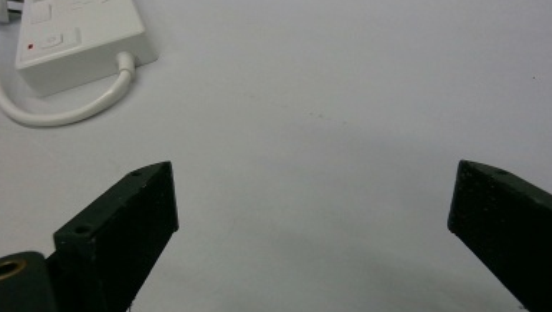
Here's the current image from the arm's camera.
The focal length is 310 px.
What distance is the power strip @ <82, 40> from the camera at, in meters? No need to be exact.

0.22

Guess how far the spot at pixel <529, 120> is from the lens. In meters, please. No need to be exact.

0.17

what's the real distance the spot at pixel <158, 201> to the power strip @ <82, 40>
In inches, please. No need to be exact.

8

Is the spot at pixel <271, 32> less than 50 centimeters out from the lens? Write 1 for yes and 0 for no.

1

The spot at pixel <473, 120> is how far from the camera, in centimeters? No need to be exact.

17

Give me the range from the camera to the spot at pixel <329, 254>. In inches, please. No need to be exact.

5

